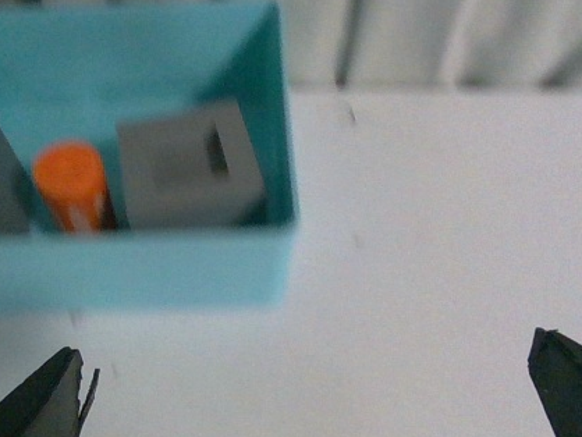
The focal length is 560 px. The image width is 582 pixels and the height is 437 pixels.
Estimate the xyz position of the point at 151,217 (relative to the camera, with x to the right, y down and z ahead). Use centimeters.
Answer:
(-9.0, 0.0, 35.0)

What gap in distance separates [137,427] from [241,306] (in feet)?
0.358

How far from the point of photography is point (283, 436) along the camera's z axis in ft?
1.143

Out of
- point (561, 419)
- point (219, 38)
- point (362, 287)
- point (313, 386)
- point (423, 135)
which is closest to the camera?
point (561, 419)

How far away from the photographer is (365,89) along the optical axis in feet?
1.781

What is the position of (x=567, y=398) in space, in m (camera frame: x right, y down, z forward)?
(0.046, 0.030, 0.095)

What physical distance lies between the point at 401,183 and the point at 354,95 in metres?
0.112

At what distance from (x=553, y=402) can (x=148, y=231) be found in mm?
294

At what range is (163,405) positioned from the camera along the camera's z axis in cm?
35.6

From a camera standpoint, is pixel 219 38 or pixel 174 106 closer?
pixel 219 38

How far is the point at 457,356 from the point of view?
15.23 inches

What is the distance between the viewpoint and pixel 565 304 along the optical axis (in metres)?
0.416

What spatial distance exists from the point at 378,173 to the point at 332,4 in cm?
14.5

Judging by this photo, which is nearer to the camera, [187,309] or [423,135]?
[187,309]

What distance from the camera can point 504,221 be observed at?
0.457 m

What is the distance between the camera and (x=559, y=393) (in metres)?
0.097

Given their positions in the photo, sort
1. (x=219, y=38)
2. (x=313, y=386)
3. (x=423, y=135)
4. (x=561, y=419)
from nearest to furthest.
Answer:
(x=561, y=419) → (x=313, y=386) → (x=219, y=38) → (x=423, y=135)

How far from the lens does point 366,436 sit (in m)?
0.351

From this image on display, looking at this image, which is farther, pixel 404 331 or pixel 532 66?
pixel 532 66

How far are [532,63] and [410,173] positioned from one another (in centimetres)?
16.3

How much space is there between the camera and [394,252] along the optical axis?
0.436 meters

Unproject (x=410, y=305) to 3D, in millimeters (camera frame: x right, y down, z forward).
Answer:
(85, 63, 409)

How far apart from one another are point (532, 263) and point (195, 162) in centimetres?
26.4
